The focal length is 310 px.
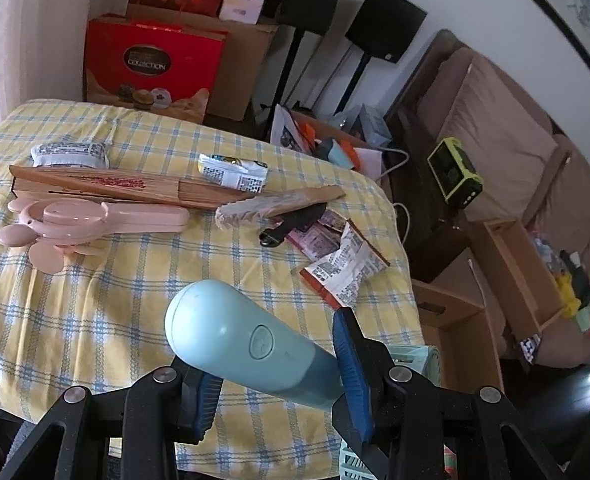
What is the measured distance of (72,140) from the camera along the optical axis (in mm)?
295

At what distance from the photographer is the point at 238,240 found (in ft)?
1.00

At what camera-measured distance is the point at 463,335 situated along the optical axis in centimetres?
57.1

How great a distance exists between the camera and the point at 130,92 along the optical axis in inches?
23.19

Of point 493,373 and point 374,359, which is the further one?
point 493,373

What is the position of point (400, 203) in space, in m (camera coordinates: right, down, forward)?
(0.244, -0.085, 0.684)

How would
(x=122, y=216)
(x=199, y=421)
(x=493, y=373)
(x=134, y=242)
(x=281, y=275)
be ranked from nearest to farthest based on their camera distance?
(x=199, y=421) → (x=122, y=216) → (x=134, y=242) → (x=281, y=275) → (x=493, y=373)

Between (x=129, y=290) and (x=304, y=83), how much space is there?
104.9 cm

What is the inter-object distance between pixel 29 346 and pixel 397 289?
36.8 centimetres

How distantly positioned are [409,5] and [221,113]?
63.8 centimetres

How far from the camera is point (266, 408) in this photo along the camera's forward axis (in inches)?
8.22

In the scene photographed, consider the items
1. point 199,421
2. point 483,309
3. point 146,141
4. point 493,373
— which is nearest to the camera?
point 199,421

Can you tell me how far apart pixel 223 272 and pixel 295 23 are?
0.72 metres

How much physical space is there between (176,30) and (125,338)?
60.5cm

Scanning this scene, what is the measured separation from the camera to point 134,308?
0.22 m

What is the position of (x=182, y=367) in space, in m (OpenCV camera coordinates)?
(-0.033, 0.038, 0.081)

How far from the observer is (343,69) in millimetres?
983

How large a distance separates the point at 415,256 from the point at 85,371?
23.65 inches

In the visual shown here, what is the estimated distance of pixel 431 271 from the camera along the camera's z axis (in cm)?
62.3

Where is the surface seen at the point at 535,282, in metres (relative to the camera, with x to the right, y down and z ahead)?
(0.813, 0.144, 0.802)

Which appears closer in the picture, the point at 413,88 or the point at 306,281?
the point at 306,281

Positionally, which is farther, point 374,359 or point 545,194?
point 545,194

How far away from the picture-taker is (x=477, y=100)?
775 mm
